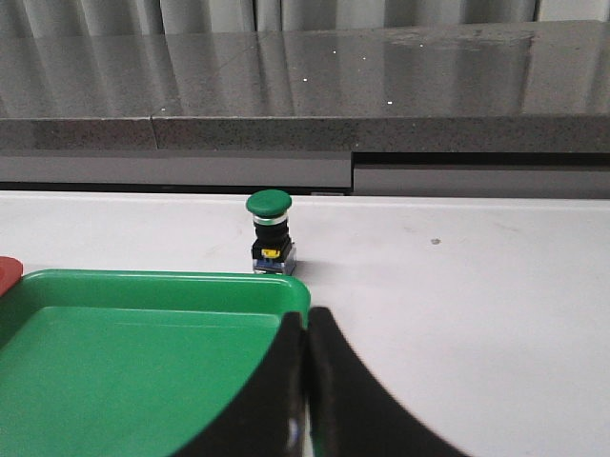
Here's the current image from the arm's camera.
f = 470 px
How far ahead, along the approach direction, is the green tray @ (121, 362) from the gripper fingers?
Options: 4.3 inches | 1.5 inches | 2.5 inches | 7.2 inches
7.2 inches
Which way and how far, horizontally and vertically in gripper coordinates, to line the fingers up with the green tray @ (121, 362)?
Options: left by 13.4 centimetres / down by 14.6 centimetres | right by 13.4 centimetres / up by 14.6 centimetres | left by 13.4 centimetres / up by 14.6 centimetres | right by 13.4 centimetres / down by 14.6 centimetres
left by 13.4 centimetres / down by 14.6 centimetres
